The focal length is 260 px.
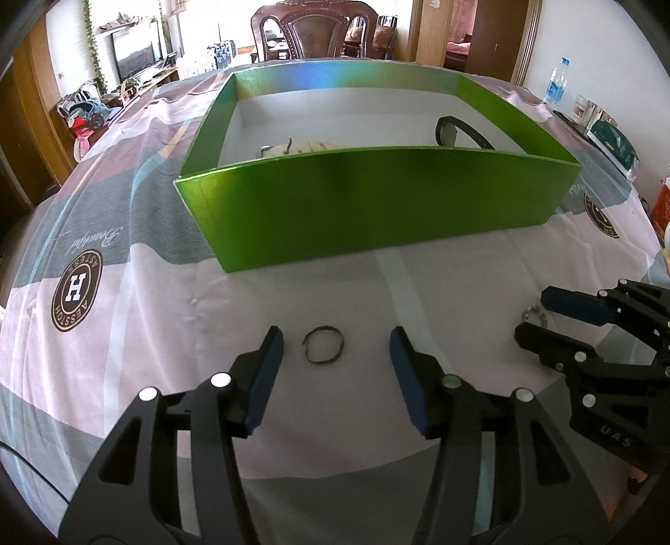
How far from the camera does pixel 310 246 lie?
0.467ft

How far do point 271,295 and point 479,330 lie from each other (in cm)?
12.1

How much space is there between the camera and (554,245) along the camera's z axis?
6.57 inches

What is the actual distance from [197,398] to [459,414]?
0.259 feet

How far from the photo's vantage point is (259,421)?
7.1 cm

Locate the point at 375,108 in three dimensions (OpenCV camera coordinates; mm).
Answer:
(48, -186, 262)

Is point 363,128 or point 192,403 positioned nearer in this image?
point 192,403

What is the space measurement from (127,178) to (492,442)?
0.40 m

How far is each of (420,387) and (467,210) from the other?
114 millimetres

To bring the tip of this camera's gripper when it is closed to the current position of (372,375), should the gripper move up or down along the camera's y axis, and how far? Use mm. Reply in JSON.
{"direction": "down", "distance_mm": 19}

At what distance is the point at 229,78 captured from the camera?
0.587 feet

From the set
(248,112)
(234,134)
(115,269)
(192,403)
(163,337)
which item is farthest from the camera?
(248,112)

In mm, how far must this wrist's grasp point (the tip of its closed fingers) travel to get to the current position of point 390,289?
40

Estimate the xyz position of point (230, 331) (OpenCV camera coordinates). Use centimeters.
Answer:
(-5.6, 3.5, 12.7)

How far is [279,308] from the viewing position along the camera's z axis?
13.6cm

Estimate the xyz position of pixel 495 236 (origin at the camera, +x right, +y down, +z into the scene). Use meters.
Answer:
(0.122, -0.023, 0.169)

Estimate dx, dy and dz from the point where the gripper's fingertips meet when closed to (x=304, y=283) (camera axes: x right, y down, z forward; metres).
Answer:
(-0.017, -0.025, 0.014)

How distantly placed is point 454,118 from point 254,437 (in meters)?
0.30

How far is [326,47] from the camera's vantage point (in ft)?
2.23

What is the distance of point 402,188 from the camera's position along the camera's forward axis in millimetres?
118

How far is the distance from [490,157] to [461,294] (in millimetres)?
81

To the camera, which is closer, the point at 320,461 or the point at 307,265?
the point at 320,461

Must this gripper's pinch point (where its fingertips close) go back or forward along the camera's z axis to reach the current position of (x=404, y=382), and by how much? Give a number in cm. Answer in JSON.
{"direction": "back", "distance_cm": 3.9}

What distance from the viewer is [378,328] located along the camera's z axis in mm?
130

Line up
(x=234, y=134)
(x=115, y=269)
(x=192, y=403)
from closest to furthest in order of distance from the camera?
(x=192, y=403) < (x=115, y=269) < (x=234, y=134)

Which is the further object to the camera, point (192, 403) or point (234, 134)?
point (234, 134)

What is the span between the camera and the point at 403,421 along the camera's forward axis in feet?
0.34
